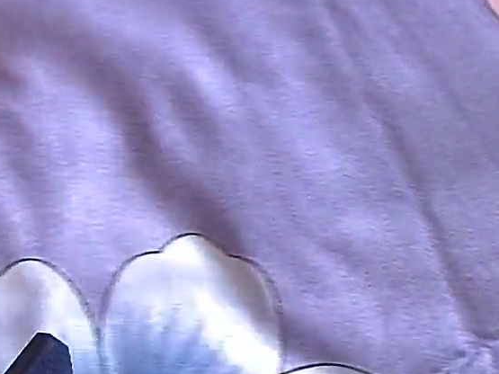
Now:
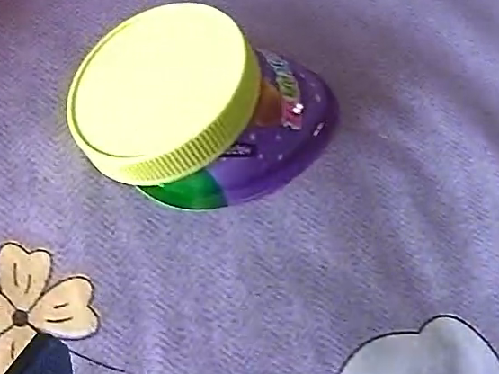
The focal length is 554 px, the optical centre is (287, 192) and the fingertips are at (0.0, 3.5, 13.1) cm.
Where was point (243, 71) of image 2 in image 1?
out of view
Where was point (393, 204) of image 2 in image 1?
out of view
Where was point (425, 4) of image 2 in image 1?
out of view
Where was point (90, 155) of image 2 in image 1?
out of view
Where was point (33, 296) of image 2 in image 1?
out of view
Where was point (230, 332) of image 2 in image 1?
out of view
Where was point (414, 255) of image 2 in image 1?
[4, 207]
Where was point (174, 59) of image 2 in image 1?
out of view
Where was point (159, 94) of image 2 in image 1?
out of view
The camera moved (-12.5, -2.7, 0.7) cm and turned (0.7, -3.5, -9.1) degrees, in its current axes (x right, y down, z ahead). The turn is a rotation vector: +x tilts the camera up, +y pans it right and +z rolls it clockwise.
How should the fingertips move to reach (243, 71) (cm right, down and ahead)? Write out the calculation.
In image 1: out of view, so can't triangulate
Depth ~ 14.0 cm
Right of the camera = (x - centre x) * depth / focal length = (243 - 287) * 14.0 / 554 = -1.1 cm
Down from the camera = (y - centre y) * depth / focal length = (71 - 192) * 14.0 / 554 = -3.1 cm
Offset = (right, down, depth) - fingertips = (-1.1, -3.1, 14.0) - (0.0, 3.5, 13.1) = (-1.1, -6.6, 0.9) cm
Between the fingers? no
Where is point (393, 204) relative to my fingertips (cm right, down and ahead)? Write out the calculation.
In image 1: out of view, so can't triangulate
Depth ~ 17.3 cm
Right of the camera = (x - centre x) * depth / focal length = (393 - 287) * 17.3 / 554 = 3.3 cm
Down from the camera = (y - centre y) * depth / focal length = (204 - 192) * 17.3 / 554 = 0.4 cm
Offset = (right, down, depth) - fingertips = (3.3, 0.4, 17.3) - (0.0, 3.5, 13.1) = (3.3, -3.1, 4.2) cm
Between the fingers? no
